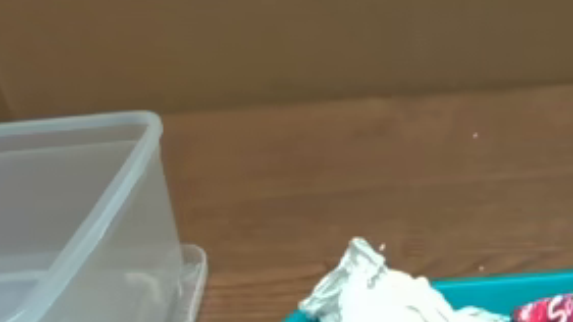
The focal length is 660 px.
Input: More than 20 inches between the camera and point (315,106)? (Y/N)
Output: Y
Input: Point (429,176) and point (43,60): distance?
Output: Looks like 16.0 inches.
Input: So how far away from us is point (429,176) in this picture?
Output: Point (429,176) sits about 18.8 inches away.
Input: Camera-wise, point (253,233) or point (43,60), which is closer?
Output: Looks like point (253,233).
